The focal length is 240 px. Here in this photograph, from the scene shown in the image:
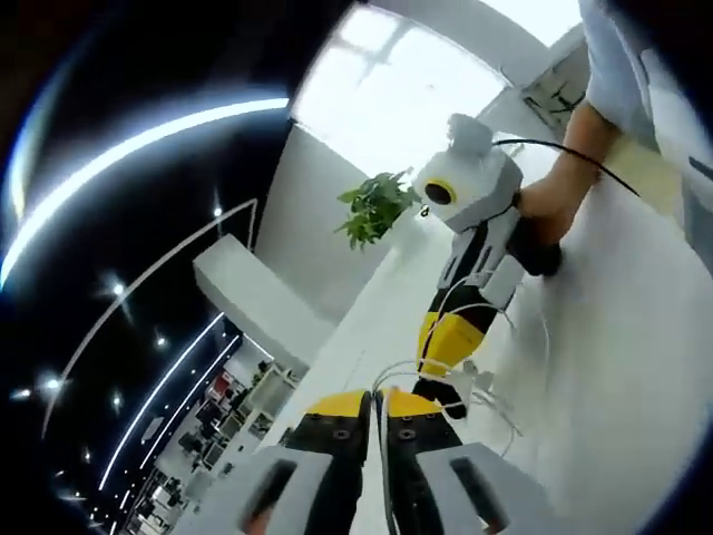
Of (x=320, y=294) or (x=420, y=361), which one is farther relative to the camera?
(x=320, y=294)

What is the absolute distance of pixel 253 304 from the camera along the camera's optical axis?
2.545 m

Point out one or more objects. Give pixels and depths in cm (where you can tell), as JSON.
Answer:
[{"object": "white earphone cable", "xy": [470, 380]}, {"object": "green plant", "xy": [377, 206], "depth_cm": 82.4}]

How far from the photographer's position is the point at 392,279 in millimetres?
879

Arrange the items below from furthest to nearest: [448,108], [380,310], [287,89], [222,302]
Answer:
[222,302]
[287,89]
[448,108]
[380,310]

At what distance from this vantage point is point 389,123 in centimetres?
185.9

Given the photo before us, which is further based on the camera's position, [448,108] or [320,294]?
[320,294]

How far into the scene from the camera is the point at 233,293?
2.469m

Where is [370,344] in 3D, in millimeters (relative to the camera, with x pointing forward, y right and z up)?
(539, 5, -149)

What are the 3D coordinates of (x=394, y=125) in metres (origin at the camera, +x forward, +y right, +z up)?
(1.856, 0.253, 1.470)

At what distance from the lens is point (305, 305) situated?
2.881 metres

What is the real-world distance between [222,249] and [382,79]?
2.688 metres

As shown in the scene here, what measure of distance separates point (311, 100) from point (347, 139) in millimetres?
646

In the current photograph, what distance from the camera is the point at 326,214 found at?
273.1cm

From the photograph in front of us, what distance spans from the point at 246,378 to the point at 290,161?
4.778 m

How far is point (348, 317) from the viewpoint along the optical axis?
3.834 feet

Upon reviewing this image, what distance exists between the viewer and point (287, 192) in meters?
2.763

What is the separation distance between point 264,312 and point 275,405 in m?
1.144
